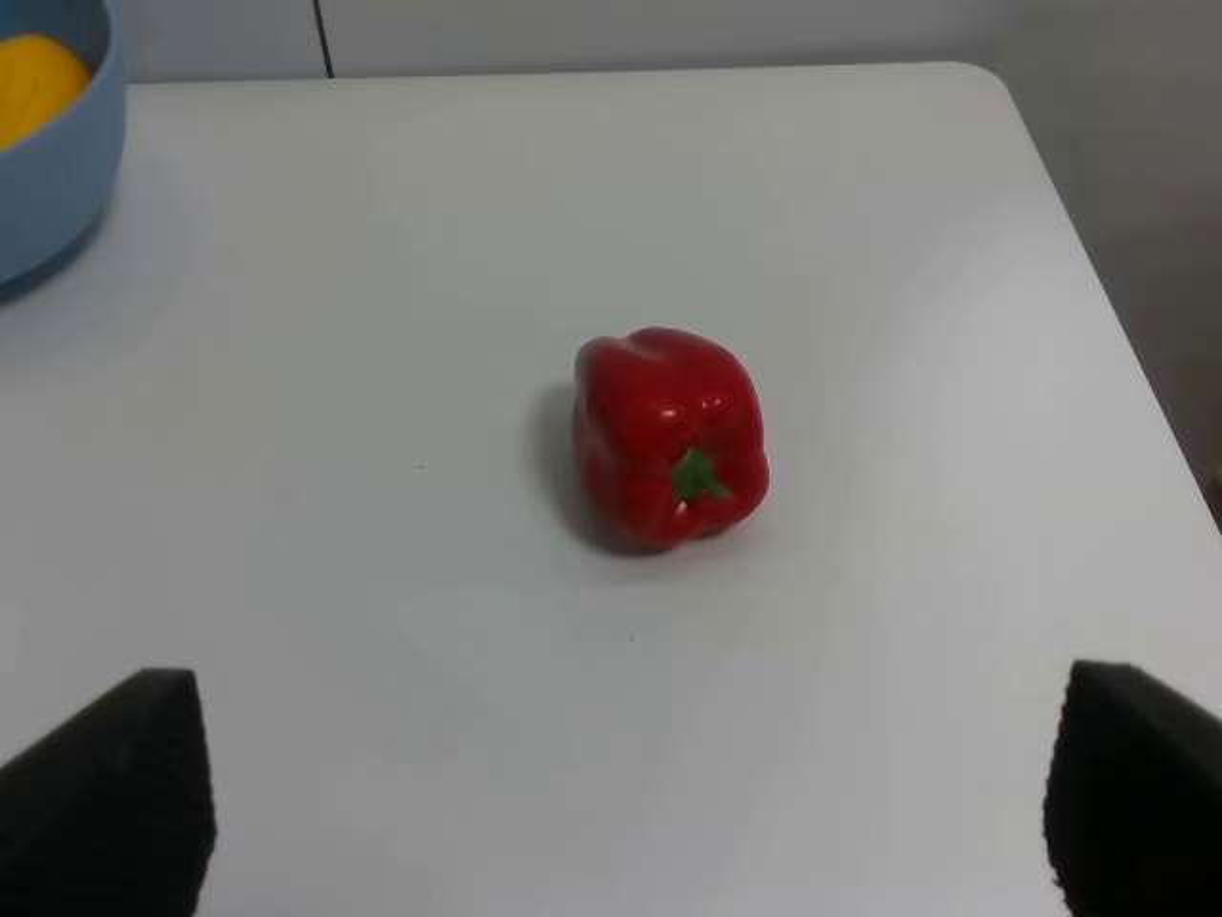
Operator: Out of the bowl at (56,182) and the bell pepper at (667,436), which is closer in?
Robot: Closer: the bell pepper
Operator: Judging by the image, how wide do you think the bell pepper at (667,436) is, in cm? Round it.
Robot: Around 7 cm across.
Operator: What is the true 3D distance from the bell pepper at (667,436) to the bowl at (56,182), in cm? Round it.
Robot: That's roughly 28 cm.
